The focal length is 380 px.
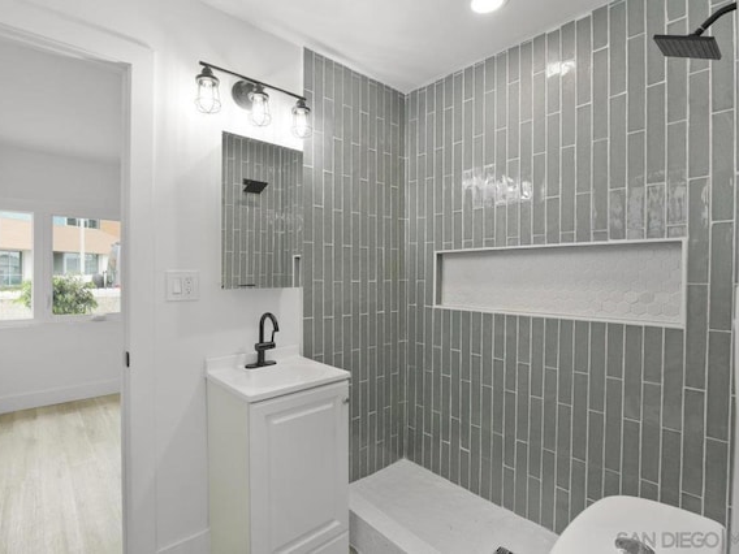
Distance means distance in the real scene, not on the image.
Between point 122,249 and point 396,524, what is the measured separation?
180cm

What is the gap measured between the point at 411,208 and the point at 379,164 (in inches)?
14.1

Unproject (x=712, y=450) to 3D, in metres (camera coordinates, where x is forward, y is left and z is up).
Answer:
(1.48, -1.29, -0.66)

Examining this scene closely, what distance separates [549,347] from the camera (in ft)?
6.21

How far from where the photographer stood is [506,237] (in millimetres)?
2037

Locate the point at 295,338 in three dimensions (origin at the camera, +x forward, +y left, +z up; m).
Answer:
(2.04, 0.40, -0.33)

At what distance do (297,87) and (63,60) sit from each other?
4.64 feet

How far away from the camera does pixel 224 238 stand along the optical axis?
175 centimetres

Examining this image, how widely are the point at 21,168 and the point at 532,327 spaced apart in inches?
183

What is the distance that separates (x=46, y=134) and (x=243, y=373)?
319 centimetres

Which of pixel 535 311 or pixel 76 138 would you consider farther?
pixel 76 138

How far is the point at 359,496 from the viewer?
2114 millimetres

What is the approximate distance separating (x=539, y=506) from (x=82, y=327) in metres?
4.36

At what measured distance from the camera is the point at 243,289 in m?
1.84

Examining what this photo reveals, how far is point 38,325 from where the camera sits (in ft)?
11.9

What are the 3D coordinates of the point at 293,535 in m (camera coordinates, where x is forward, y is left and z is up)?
(1.52, 0.31, -1.04)

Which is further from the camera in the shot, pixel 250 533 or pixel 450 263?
pixel 450 263

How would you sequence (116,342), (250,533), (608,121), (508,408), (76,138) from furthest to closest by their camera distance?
(116,342) > (76,138) > (508,408) > (608,121) > (250,533)

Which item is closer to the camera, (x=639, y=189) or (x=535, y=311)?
(x=639, y=189)

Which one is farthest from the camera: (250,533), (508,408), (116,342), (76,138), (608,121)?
(116,342)

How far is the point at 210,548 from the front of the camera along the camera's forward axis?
170 centimetres

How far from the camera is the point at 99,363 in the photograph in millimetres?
3942

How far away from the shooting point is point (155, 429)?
1561 millimetres
